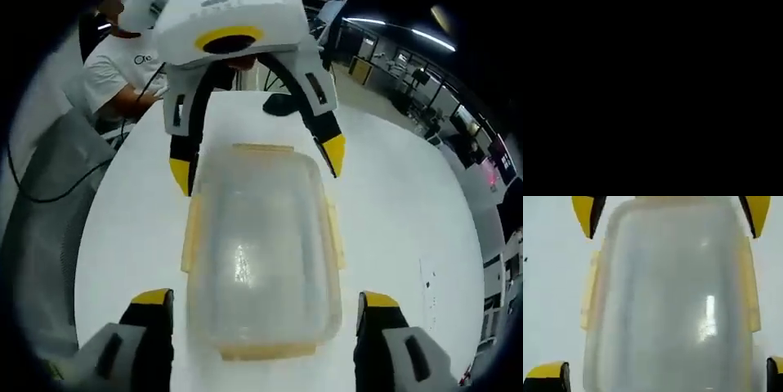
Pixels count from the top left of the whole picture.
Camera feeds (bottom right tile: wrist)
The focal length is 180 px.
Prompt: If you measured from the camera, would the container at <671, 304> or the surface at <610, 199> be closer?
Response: container at <671, 304>

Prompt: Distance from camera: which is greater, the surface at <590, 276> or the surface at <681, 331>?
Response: surface at <590, 276>

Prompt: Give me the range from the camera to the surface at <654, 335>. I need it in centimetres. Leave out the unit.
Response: 17.1

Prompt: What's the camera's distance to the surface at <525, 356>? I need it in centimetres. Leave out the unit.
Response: 21.7

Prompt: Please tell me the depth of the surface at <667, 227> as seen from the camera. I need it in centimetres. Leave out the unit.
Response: 20.5

